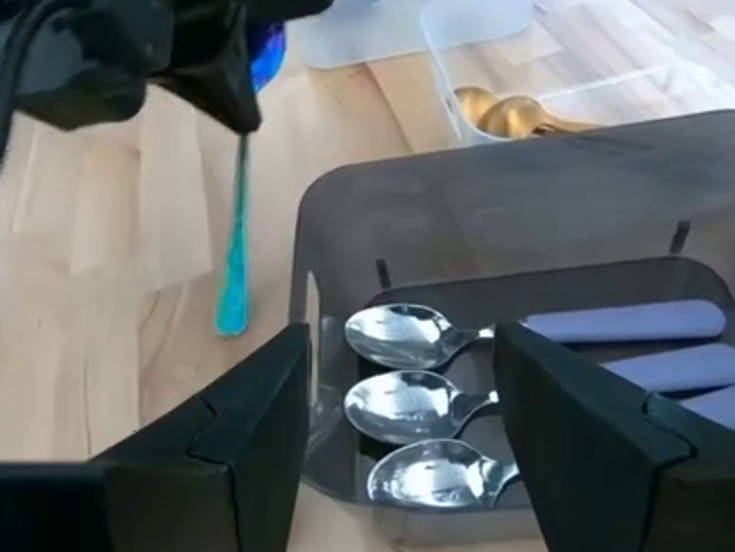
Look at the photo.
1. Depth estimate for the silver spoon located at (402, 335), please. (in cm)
Looks like 26.0 cm.
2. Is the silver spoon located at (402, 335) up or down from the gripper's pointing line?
The gripper should go down.
